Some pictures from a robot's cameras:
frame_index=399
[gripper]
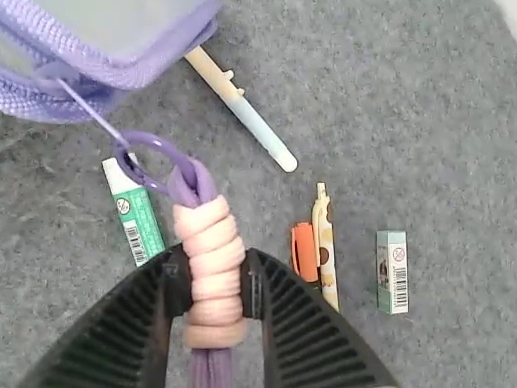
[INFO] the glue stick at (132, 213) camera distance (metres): 0.26
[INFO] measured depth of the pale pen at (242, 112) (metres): 0.29
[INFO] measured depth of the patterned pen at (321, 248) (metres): 0.32
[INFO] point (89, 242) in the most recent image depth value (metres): 0.27
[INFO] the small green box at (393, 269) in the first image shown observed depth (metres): 0.33
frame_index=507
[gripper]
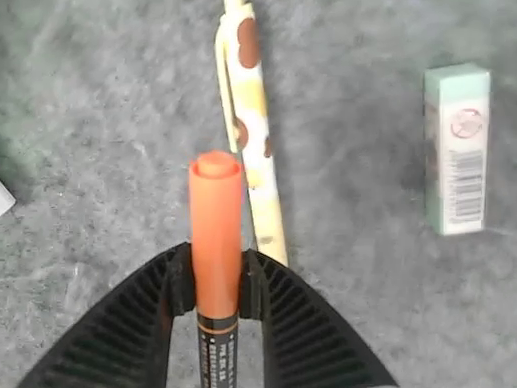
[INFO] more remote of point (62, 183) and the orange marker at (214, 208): point (62, 183)
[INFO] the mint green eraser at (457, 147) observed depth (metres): 0.16
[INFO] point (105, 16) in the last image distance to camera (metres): 0.15
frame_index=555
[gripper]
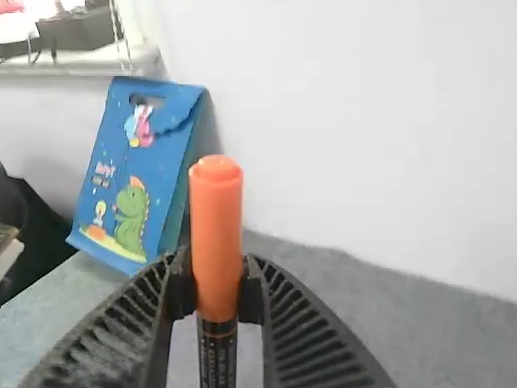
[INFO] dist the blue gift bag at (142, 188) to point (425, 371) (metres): 0.41
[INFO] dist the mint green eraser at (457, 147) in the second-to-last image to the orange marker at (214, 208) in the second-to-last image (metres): 0.09
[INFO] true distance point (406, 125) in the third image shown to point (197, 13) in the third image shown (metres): 0.28
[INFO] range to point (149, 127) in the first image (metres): 0.28
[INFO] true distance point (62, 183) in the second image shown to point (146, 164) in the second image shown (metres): 0.03
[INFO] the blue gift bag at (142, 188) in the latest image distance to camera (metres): 0.62
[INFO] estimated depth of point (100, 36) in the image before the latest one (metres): 0.15
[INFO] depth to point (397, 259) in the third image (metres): 0.55
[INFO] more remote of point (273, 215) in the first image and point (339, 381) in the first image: point (273, 215) in the first image
